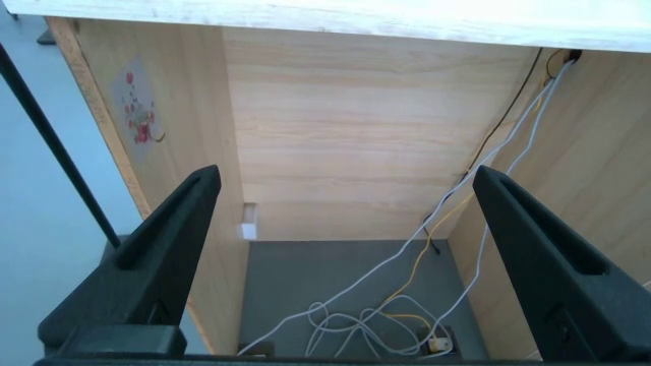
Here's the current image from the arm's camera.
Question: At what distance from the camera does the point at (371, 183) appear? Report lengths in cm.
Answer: 103

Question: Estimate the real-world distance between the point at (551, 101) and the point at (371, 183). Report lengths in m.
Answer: 0.49

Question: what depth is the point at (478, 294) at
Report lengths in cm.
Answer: 108

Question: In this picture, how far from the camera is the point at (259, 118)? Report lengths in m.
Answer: 0.83

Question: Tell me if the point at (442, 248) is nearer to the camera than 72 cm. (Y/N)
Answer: N.

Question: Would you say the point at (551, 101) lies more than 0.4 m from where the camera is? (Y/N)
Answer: Y.

